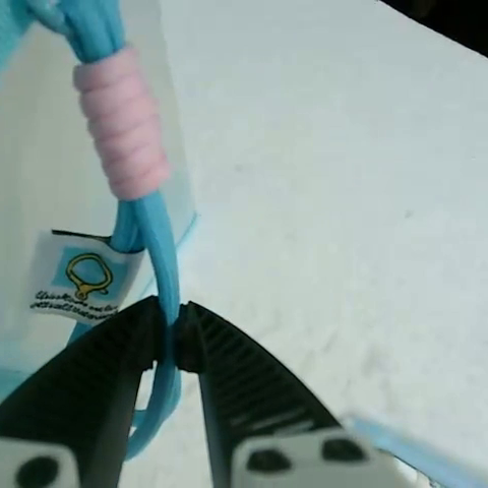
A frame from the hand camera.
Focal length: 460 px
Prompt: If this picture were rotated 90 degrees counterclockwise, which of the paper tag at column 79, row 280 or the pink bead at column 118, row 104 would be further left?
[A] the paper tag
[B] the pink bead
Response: B

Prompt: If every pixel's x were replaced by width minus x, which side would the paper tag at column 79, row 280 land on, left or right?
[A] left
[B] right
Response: B

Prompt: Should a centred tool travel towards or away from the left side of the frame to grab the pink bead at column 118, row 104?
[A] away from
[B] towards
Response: B

